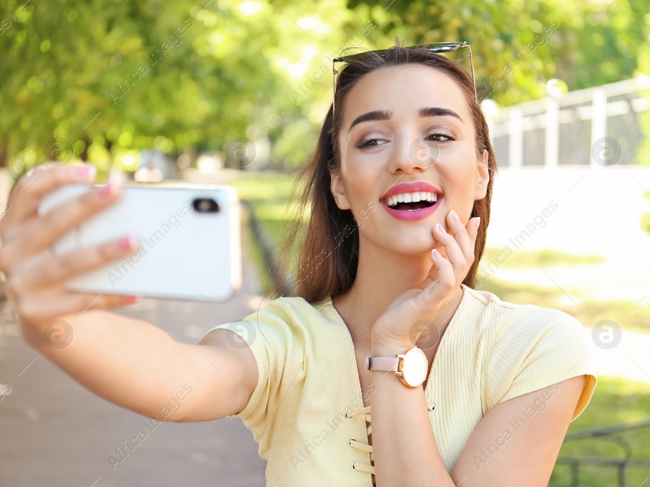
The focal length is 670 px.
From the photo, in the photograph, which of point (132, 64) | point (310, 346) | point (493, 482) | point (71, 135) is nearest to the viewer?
point (493, 482)

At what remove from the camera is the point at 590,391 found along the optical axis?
5.49 ft

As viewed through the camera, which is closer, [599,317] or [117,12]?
[117,12]

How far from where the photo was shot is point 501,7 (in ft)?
13.4

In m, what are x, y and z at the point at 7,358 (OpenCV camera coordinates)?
(-3.30, 1.20, 7.01)

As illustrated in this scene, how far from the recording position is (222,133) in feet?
61.4

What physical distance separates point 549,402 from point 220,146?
87.7ft

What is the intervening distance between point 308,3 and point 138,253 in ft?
28.1

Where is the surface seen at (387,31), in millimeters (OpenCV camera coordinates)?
(366, -1248, 3951)

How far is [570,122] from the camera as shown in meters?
16.6

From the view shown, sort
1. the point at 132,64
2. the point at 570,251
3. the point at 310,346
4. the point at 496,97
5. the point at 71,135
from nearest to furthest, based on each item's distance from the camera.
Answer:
the point at 310,346 → the point at 496,97 → the point at 132,64 → the point at 71,135 → the point at 570,251

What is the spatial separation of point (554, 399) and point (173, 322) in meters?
7.54

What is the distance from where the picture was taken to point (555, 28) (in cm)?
509

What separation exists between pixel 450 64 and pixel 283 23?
44.0ft

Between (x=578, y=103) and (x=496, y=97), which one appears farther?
(x=578, y=103)

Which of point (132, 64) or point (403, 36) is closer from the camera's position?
point (403, 36)

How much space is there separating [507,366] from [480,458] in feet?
0.80

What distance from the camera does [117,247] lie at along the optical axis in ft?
2.80

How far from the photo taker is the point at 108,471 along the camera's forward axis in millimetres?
4486

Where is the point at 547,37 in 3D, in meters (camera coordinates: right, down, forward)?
(1.64, -1.52, 4.93)

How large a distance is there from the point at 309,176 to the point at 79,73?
4768mm

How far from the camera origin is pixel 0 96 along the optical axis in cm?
572

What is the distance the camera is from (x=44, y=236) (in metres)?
0.89
